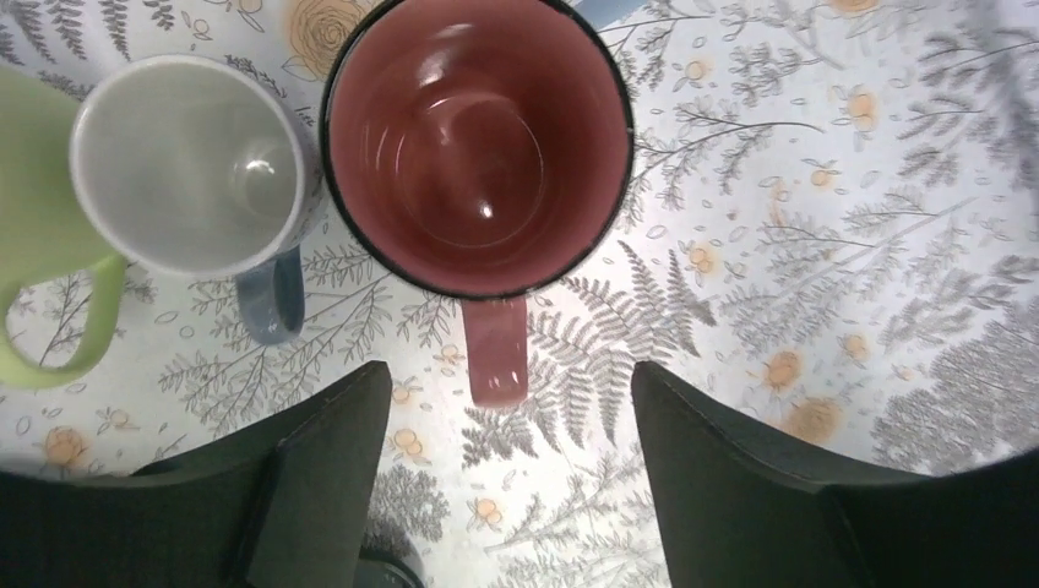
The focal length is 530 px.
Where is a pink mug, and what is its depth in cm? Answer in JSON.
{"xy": [478, 128], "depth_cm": 25.0}
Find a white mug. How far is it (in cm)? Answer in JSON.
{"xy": [192, 158], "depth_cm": 20.3}
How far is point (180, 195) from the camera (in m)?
0.20
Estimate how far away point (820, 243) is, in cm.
28.6
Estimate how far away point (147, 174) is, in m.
0.18
